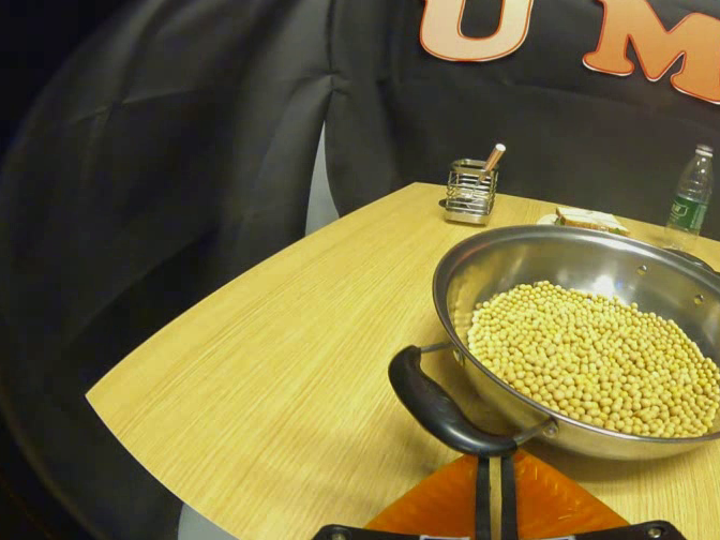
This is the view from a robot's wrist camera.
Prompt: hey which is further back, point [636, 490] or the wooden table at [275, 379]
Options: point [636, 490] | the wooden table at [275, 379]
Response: the wooden table at [275, 379]

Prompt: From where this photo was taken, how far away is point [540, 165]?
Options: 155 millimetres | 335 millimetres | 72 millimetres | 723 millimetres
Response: 723 millimetres

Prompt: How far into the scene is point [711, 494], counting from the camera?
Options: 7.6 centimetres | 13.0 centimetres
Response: 7.6 centimetres

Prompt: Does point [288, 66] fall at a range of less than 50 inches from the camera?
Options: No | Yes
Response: Yes

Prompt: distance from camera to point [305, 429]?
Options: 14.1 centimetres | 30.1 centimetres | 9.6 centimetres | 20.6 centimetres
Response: 20.6 centimetres

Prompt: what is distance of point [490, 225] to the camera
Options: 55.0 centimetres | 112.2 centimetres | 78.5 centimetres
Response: 55.0 centimetres

